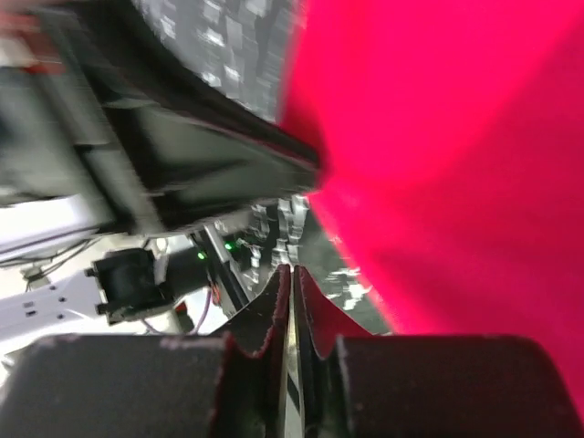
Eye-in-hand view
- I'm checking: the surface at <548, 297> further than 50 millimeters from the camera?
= Yes.
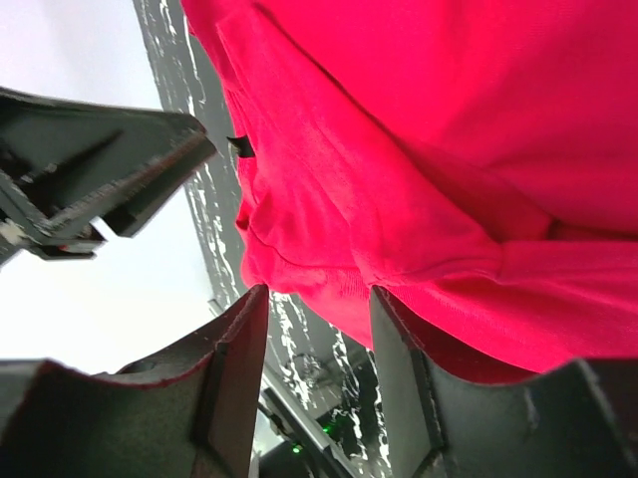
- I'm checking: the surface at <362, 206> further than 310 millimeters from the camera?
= No.
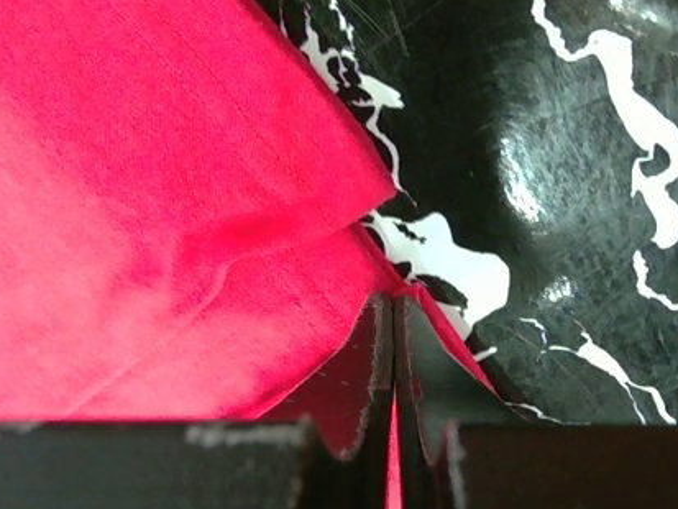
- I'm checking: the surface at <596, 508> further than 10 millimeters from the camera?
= Yes.
